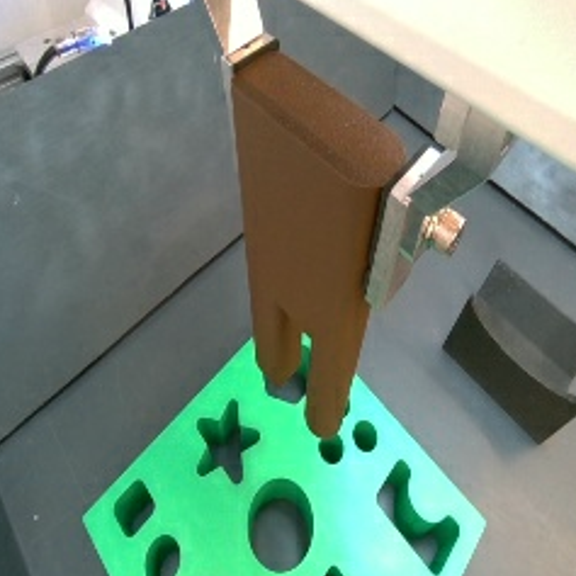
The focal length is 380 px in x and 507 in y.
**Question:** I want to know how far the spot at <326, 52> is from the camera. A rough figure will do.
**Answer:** 56 centimetres.

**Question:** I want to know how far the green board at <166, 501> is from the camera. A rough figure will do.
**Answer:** 31 centimetres.

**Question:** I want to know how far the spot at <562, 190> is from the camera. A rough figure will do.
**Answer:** 51 centimetres.

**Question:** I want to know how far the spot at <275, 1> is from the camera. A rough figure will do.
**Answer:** 48 centimetres.

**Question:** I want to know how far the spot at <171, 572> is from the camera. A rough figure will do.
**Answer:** 32 centimetres.

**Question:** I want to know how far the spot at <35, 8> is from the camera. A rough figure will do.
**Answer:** 73 centimetres.

